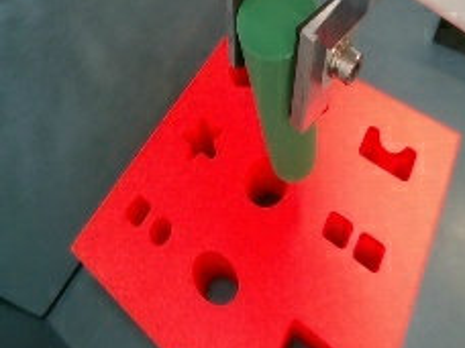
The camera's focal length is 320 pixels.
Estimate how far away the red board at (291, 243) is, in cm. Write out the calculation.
Actual size ~ 24.2 cm
Edge pixels: (111, 191), (418, 280)
Size in pixels = sqrt((418 - 111)**2 + (280 - 191)**2) = 320 px
Depth = focal length * actual size / size in pixels = 320 * 24.2 / 320 = 24.2 cm
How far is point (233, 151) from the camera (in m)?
0.275
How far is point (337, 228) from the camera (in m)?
0.251
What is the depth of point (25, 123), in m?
0.268
